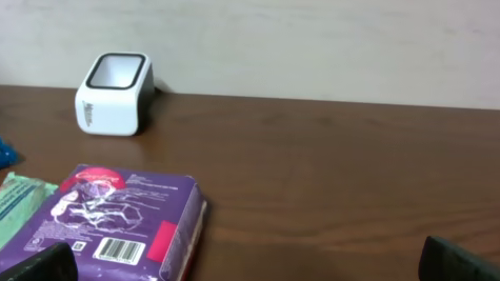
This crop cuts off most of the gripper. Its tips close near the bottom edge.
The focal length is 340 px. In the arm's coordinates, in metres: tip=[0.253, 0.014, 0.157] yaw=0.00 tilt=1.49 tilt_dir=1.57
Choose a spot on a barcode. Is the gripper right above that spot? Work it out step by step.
Barcode: pixel (121, 251)
Spot straight below the gripper: below the picture
Error right in the picture ≈ -0.083 m
Error up in the picture ≈ 0.104 m
Picture right, in the arm's axes = (cos(yaw), sin(yaw)) = (cos(0.00), sin(0.00)) = (1.000, 0.000)
Picture up, in the arm's axes = (-sin(yaw), cos(yaw)) = (0.000, 1.000)
Move = error right * picture right + error up * picture up = -0.083 * (1.000, 0.000) + 0.104 * (0.000, 1.000) = (-0.083, 0.104) m
Goal = tip + move = (0.253, 0.014) + (-0.083, 0.104) = (0.170, 0.118) m
Length of the move = sqrt((-0.083)^2 + 0.104^2) = 0.133 m
Lined up (within 0.02 m)? 0.133 >= 0.02, so no
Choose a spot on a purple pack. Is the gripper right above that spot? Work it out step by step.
Purple pack: pixel (110, 234)
Spot straight below the gripper: below the picture
Error right in the picture ≈ -0.096 m
Error up in the picture ≈ 0.118 m
Picture right, in the arm's axes = (cos(yaw), sin(yaw)) = (cos(0.00), sin(0.00)) = (1.000, 0.000)
Picture up, in the arm's axes = (-sin(yaw), cos(yaw)) = (0.000, 1.000)
Move = error right * picture right + error up * picture up = -0.096 * (1.000, 0.000) + 0.118 * (0.000, 1.000) = (-0.096, 0.118) m
Goal = tip + move = (0.253, 0.014) + (-0.096, 0.118) = (0.157, 0.132) m
Length of the move = sqrt((-0.096)^2 + 0.118^2) = 0.152 m
Lined up (within 0.02 m)? 0.152 >= 0.02, so no
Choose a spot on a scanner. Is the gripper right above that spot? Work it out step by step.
Scanner: pixel (114, 93)
Spot straight below the gripper: below the picture
Error right in the picture ≈ -0.171 m
Error up in the picture ≈ 0.364 m
Picture right, in the arm's axes = (cos(yaw), sin(yaw)) = (cos(0.00), sin(0.00)) = (1.000, 0.000)
Picture up, in the arm's axes = (-sin(yaw), cos(yaw)) = (0.000, 1.000)
Move = error right * picture right + error up * picture up = -0.171 * (1.000, 0.000) + 0.364 * (0.000, 1.000) = (-0.171, 0.364) m
Goal = tip + move = (0.253, 0.014) + (-0.171, 0.364) = (0.082, 0.378) m
Length of the move = sqrt((-0.171)^2 + 0.364^2) = 0.402 m
Lined up (within 0.02 m)? 0.402 >= 0.02, so no
